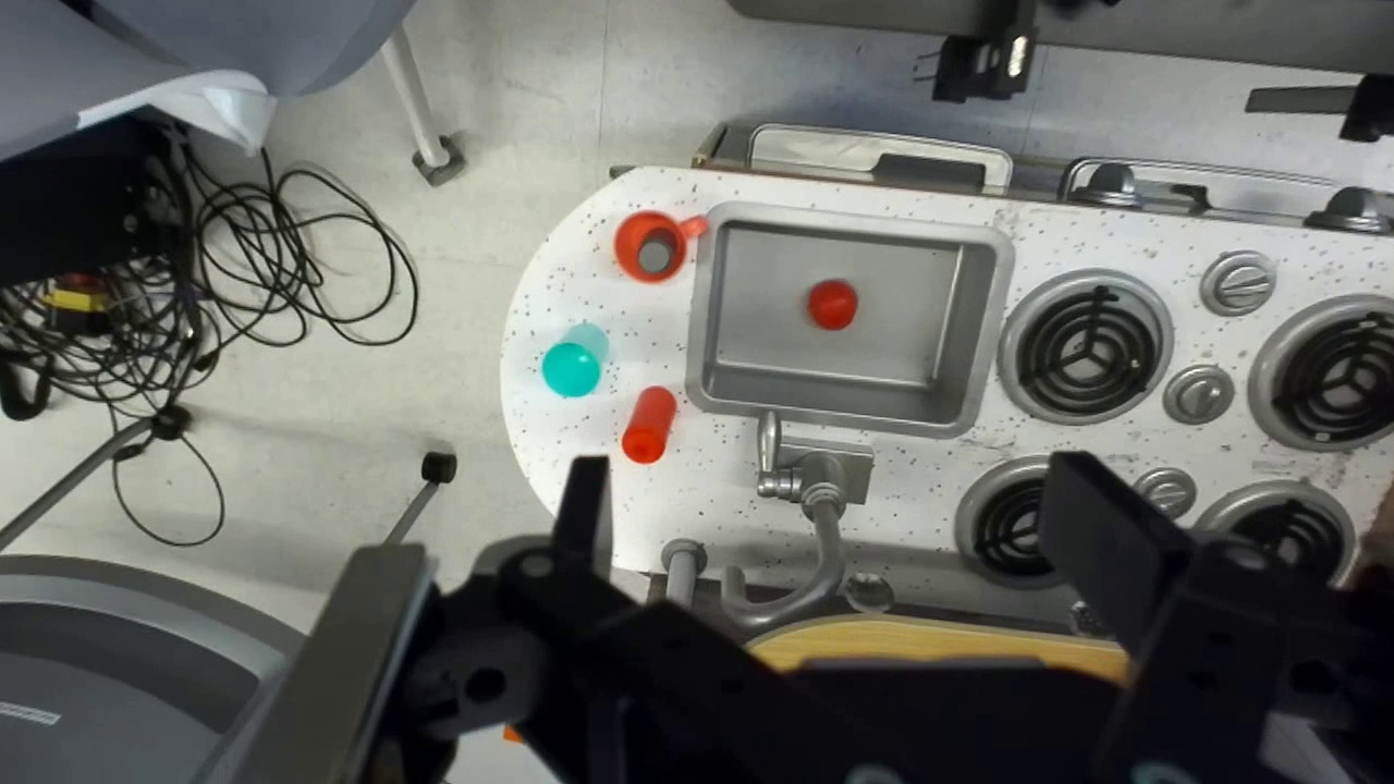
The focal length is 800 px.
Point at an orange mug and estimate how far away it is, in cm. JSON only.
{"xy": [650, 237], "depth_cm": 60.6}
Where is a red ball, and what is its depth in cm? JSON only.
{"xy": [830, 295], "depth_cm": 70.8}
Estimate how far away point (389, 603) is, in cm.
10.2
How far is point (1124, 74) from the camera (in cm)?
108.1
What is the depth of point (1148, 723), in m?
0.076
